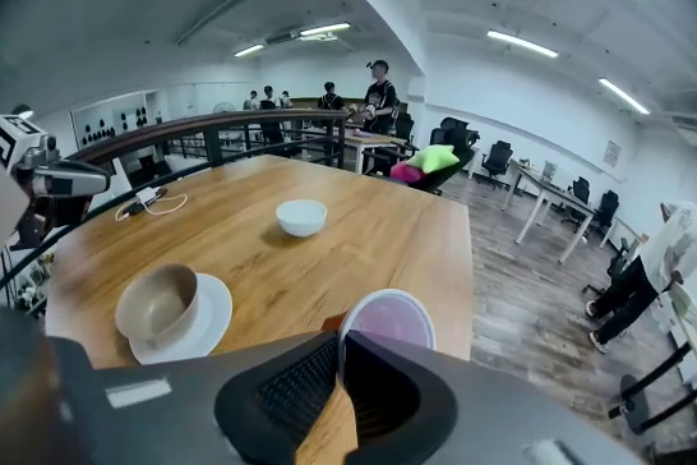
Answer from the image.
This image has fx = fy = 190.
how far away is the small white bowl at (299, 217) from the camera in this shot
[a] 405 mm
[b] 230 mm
[a] 405 mm
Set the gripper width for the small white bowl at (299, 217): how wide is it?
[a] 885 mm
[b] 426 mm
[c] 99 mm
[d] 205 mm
[c] 99 mm
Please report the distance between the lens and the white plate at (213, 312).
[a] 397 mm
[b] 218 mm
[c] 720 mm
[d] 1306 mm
[b] 218 mm
